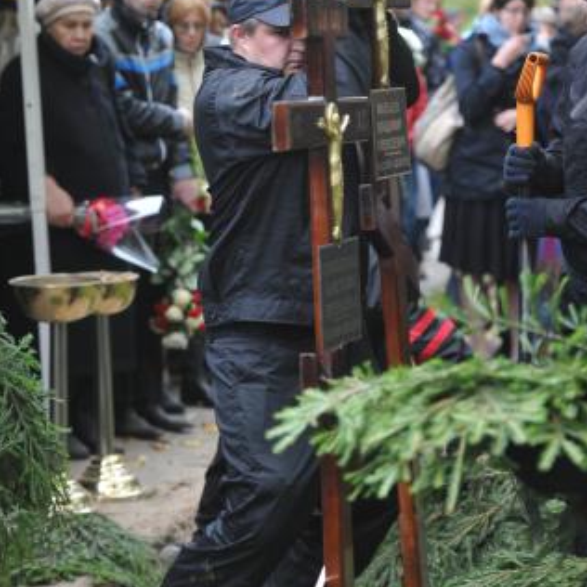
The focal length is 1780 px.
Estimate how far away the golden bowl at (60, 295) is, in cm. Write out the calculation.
Edge pixels: (10, 287), (99, 284)
Physical size ≈ 35.8 cm
Apparent size = √((99 − 10)² + (287 − 284)²) = 89 px
Depth = focal length × physical size ÷ apparent size = 1780 × 35.8 ÷ 89 = 716.0 cm
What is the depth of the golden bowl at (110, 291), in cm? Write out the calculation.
Edge pixels: (83, 276), (138, 276)
Physical size ≈ 22.9 cm
Apparent size = 138 − 83 = 55 px
Depth = focal length × physical size ÷ apparent size = 1780 × 22.9 ÷ 55 = 741.1 cm
